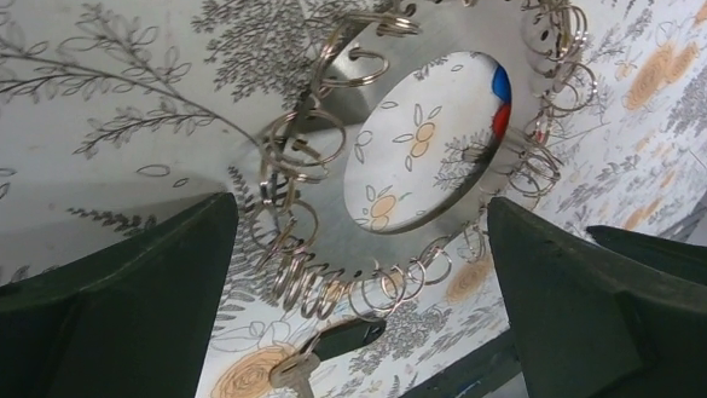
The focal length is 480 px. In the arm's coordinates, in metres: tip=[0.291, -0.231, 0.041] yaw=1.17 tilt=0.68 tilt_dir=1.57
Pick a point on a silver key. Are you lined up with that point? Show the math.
Silver key: at (291, 374)
Going straight down, the gripper lands at: (321, 169)
Gap right in the picture ≈ -0.020 m
Gap up in the picture ≈ -0.119 m
Picture right, in the arm's axes = (cos(yaw), sin(yaw)) = (cos(1.17), sin(1.17)) = (0.390, 0.921)
Picture up, in the arm's axes = (-sin(yaw), cos(yaw)) = (-0.921, 0.390)
Move = gap right × picture right + gap up × picture up = -0.020 × (0.390, 0.921) + (-0.119) × (-0.921, 0.390) = (0.102, -0.065) m
Target = tip + move = (0.291, -0.231) + (0.102, -0.065) = (0.393, -0.296) m
Distance to move = √(0.102² + (-0.065)²) = 0.121 m
Lined up (within 0.02 m)? 0.121 ≥ 0.02, so no
